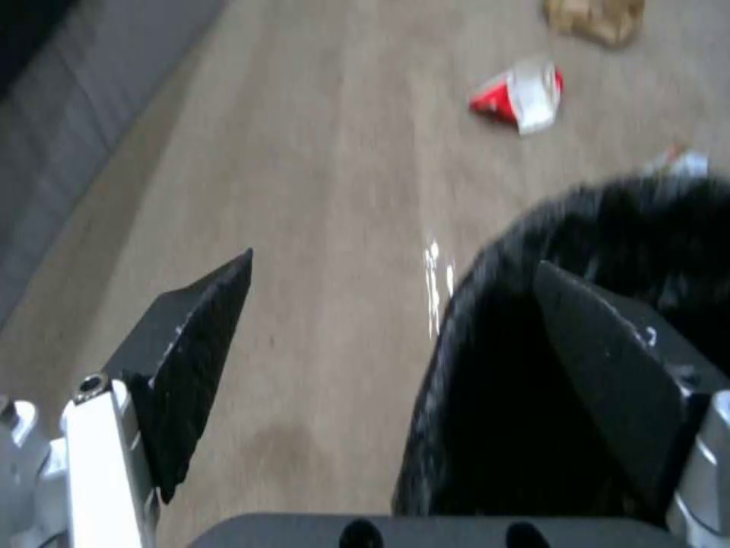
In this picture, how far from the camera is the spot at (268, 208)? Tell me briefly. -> 58.9 centimeters from the camera.
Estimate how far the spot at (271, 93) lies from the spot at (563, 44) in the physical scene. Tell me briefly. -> Close to 58.2 centimeters.
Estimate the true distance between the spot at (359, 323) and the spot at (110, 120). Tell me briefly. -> I get 53.2 centimeters.
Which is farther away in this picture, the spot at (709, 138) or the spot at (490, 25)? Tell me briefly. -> The spot at (490, 25) is further away.
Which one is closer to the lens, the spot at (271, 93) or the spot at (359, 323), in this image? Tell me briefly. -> Going with the spot at (359, 323).
